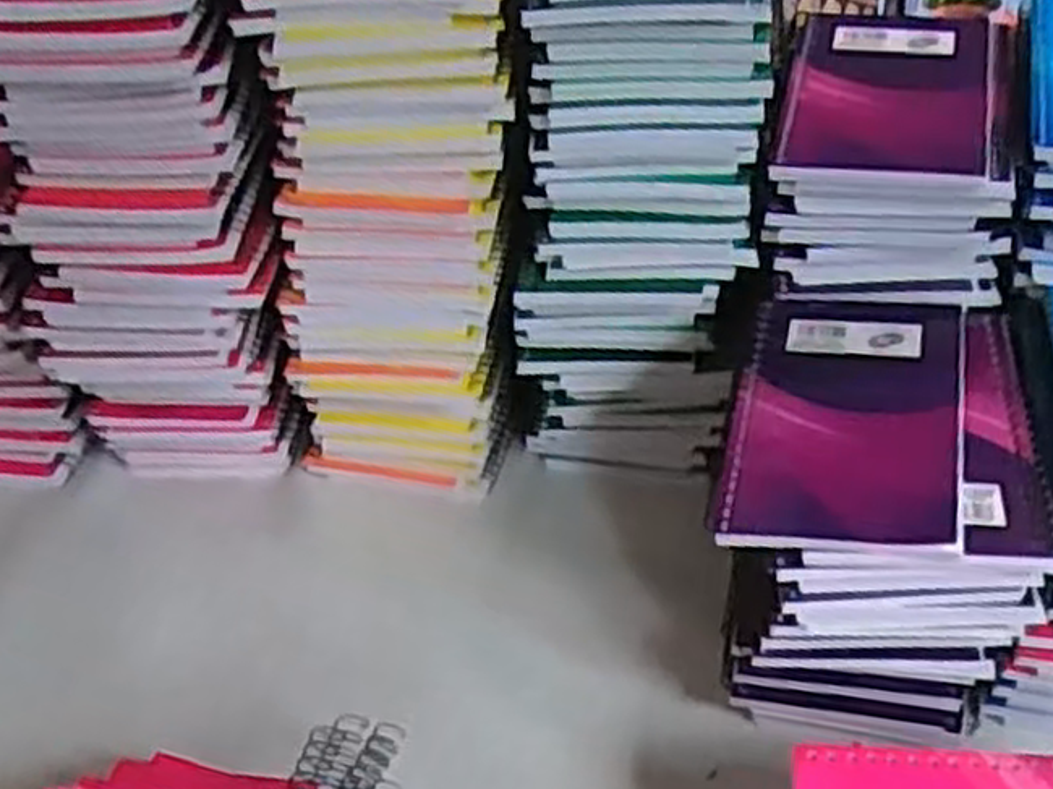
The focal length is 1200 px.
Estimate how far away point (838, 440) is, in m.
0.436
